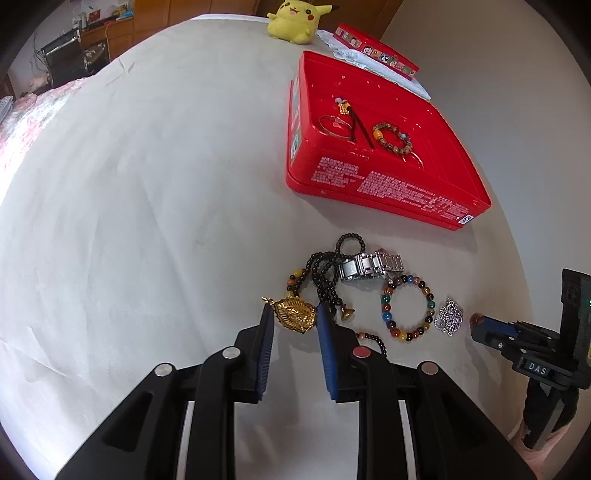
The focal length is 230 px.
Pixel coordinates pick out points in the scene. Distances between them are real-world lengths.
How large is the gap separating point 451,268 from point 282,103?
296 millimetres

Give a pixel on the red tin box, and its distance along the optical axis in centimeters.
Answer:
(384, 184), 18.3 centimeters

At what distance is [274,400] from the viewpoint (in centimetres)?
12.4

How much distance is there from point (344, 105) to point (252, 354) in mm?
347

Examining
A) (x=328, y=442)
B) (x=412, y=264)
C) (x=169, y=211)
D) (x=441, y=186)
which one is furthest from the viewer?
(x=412, y=264)

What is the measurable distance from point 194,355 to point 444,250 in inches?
10.84

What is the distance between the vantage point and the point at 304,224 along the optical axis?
0.608ft

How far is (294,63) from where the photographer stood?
0.33 metres

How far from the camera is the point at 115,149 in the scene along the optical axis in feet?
0.52

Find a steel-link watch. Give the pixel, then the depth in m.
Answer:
[369,266], 0.167 m

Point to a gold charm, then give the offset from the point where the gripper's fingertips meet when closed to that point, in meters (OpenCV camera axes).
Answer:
(344, 108), offset (0.072, -0.245, 0.150)

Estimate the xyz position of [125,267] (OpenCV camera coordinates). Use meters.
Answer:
(-0.122, 0.011, 0.128)

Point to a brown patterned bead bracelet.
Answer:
(391,138)

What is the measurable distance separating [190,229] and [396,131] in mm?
329

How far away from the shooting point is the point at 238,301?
14.5cm

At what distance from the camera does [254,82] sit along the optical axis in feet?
0.85

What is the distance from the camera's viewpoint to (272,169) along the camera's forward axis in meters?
0.20

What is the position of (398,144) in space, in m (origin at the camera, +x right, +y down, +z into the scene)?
(0.156, -0.163, 0.291)

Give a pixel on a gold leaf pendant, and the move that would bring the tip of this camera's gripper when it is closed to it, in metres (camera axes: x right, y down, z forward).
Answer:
(295, 315), offset (0.000, 0.002, -0.004)

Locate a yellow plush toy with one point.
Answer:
[295, 18]

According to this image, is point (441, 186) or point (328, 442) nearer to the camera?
point (328, 442)

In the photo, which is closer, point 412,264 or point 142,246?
point 142,246

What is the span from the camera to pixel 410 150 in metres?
0.28
